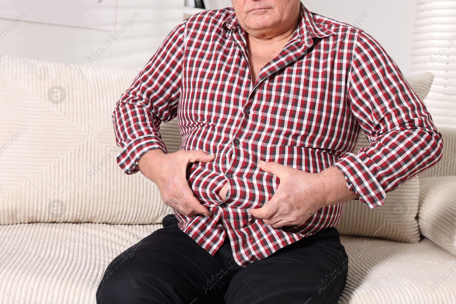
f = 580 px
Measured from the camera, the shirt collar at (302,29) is 1419 mm away.
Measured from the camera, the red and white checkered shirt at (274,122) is 1361 mm away.
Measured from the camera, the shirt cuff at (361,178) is 1251 mm away.
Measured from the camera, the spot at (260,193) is 1301 mm away.
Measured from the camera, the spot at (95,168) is 1649 mm away.
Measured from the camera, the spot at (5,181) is 1589 mm away.
